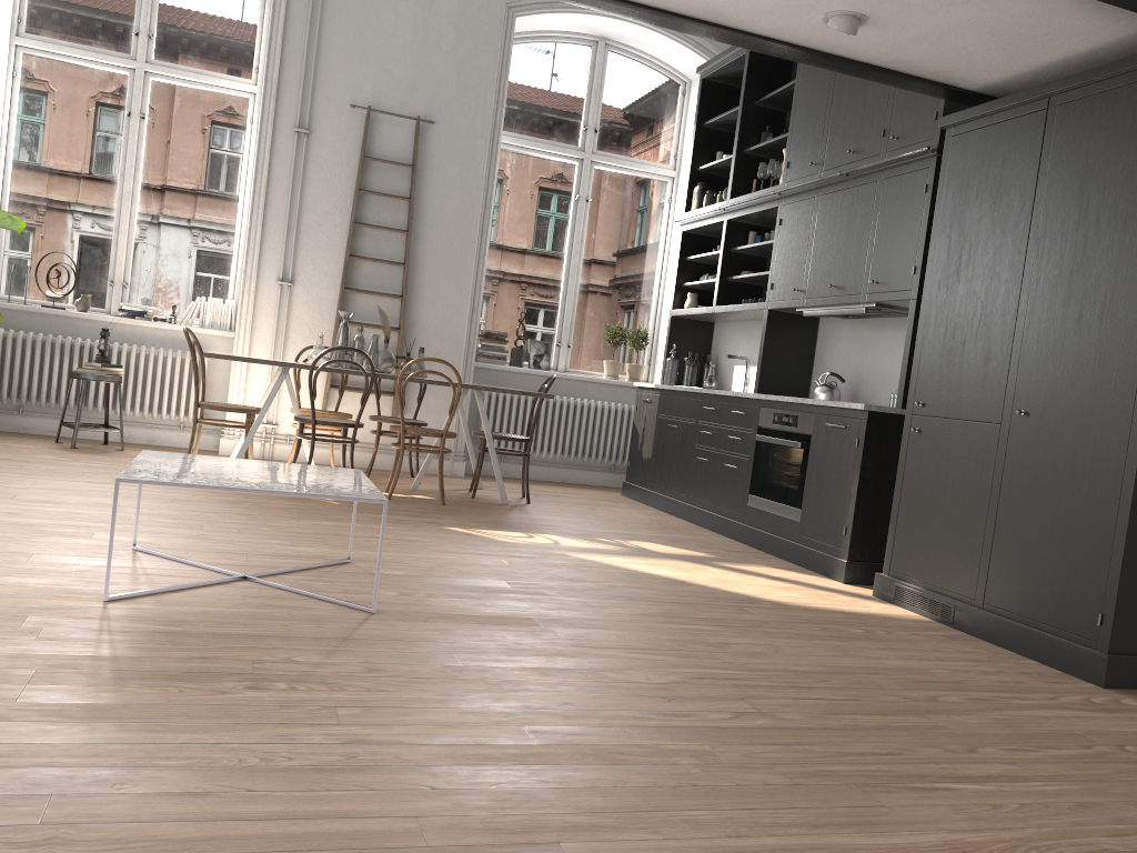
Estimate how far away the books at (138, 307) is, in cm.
756.6
